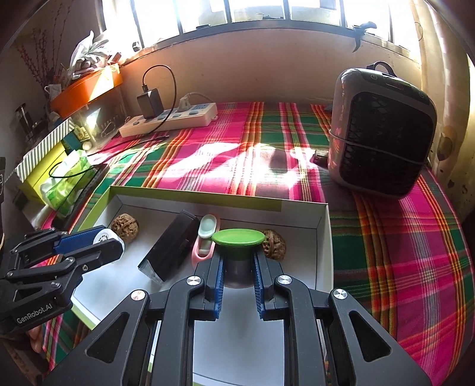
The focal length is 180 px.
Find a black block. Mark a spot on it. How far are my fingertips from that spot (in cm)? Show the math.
Where the fingertips would meet: pixel (237, 249), depth ≈ 12.9 cm
Black block: pixel (172, 246), depth ≈ 13.6 cm
Forward = object depth - fingertip depth = 13.6 - 12.9 = 0.7 cm
Right of the fingertips ≈ -5.2 cm
Down from the fingertips ≈ 0.1 cm
Distance = √(forward² + right² + down²) = √(0.7² + (-5.2)² + 0.1²) = 5.2 cm
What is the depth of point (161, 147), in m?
0.30
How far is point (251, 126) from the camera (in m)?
0.31
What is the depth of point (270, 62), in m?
0.34
